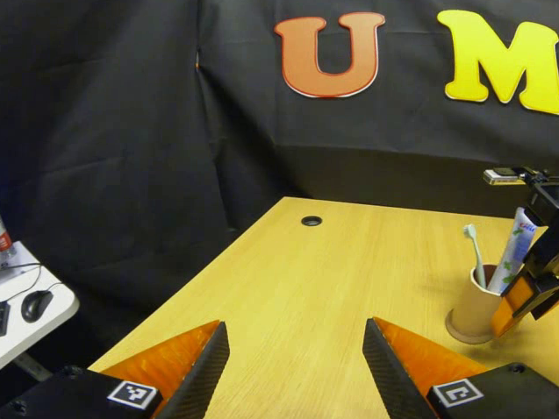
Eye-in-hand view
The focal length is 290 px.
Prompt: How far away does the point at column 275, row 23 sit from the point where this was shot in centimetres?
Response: 62.2 centimeters.

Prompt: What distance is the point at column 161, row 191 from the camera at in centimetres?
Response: 72.7 centimeters.

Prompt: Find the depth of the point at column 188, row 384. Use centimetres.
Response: 8.3 centimeters.

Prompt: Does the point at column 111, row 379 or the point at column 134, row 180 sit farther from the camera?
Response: The point at column 134, row 180.

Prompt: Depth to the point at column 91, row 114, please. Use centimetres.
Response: 53.5 centimeters.

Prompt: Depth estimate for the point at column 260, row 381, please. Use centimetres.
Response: 27.5 centimeters.

